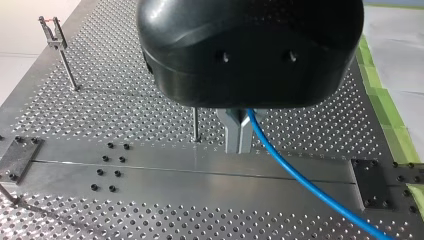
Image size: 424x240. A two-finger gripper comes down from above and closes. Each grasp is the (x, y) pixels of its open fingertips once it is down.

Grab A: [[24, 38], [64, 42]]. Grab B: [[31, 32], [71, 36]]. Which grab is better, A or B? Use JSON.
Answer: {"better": "B", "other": "misses"}

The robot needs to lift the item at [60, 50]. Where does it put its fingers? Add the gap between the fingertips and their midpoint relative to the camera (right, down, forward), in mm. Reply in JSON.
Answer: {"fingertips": [[35, 38], [71, 27]], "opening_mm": 67, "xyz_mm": [-299, -175, 568]}

